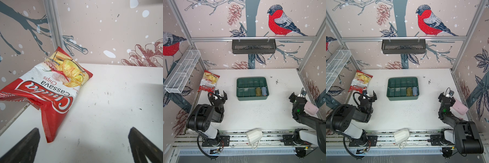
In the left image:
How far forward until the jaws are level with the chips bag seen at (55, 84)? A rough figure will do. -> The chips bag seen at (55, 84): 17 centimetres.
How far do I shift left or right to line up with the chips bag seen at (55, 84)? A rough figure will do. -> Estimate: 8 centimetres to the left.
